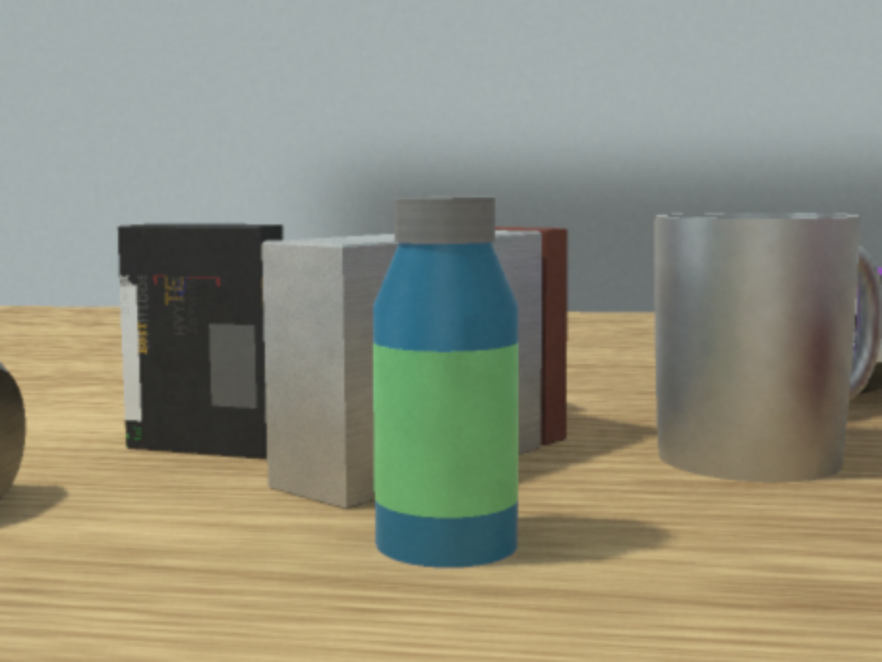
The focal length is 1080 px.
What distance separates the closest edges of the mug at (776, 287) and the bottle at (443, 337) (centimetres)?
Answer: 10 cm
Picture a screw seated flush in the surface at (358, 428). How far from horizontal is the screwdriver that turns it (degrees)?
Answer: 0 deg
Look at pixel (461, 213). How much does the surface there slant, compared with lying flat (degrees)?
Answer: 90 deg
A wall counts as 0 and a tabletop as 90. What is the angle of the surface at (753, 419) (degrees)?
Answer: 3 deg
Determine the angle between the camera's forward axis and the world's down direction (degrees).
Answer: 82 deg
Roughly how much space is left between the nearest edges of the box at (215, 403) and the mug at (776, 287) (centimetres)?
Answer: 15 cm
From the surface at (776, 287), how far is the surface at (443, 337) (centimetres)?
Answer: 15 cm
